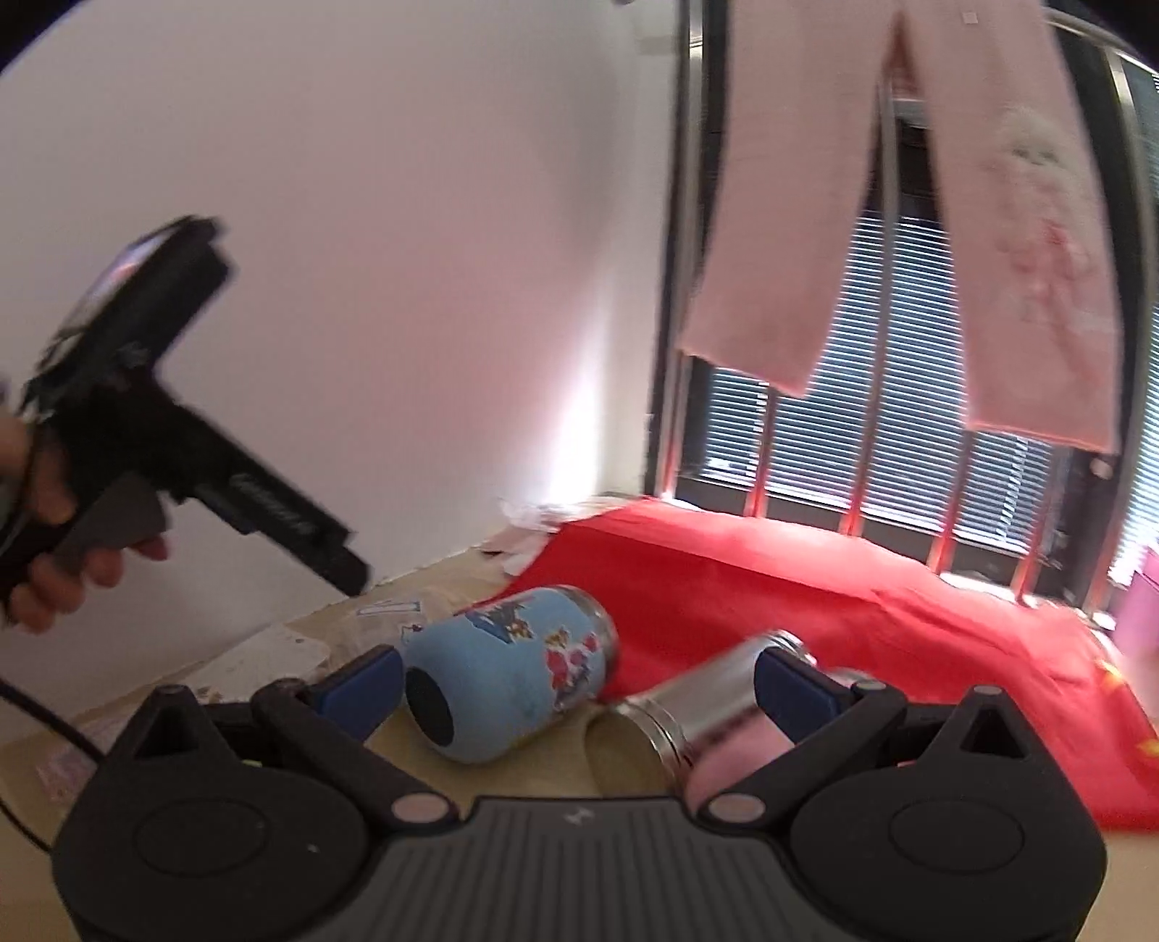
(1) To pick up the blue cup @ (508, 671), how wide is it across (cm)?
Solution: 7.5 cm
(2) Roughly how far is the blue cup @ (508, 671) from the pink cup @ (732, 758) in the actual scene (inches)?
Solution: 4.5 in
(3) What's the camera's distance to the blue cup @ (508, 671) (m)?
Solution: 0.258 m
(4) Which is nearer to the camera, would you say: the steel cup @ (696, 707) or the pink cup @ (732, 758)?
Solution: the pink cup
